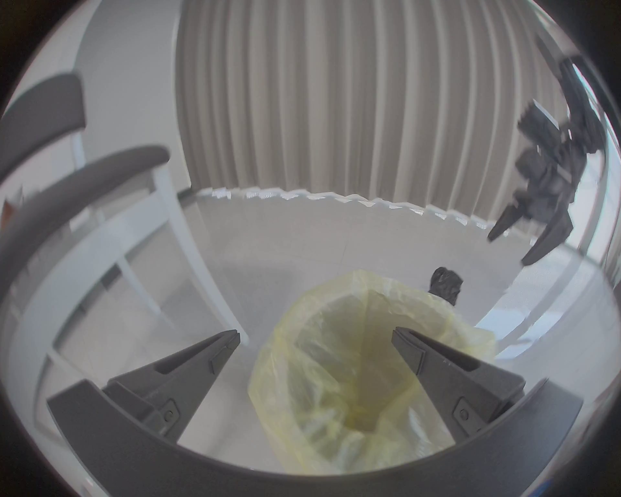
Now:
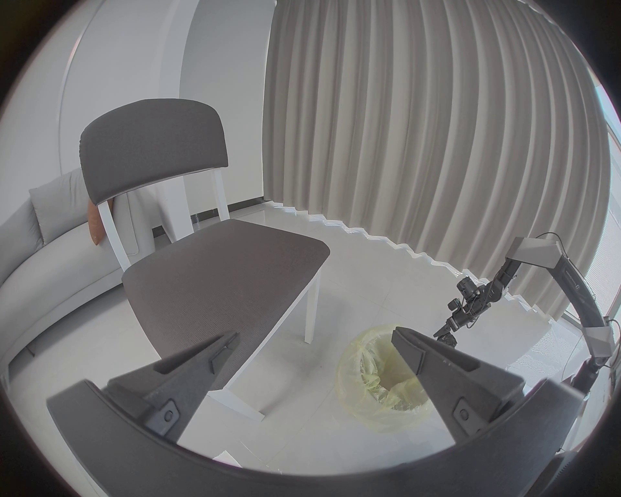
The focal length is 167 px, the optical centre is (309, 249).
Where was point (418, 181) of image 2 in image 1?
[351, 118]
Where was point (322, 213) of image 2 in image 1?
[255, 184]
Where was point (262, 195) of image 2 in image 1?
[189, 186]
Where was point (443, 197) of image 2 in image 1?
[385, 130]
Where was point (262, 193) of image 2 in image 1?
[189, 183]
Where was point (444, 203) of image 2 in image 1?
[387, 136]
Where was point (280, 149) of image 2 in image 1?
[196, 130]
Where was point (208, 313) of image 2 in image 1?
out of view
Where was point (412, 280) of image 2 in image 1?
[372, 228]
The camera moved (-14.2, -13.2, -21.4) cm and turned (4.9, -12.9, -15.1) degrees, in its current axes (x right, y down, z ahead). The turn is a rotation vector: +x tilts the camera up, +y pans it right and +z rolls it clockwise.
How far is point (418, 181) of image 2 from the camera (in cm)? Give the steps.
Match in image 1: (351, 118)
Lens distortion: too large to triangulate
Estimated depth: about 105.0 cm
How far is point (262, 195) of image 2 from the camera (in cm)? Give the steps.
Match in image 1: (189, 186)
Lens distortion: too large to triangulate
Estimated depth: about 210.7 cm
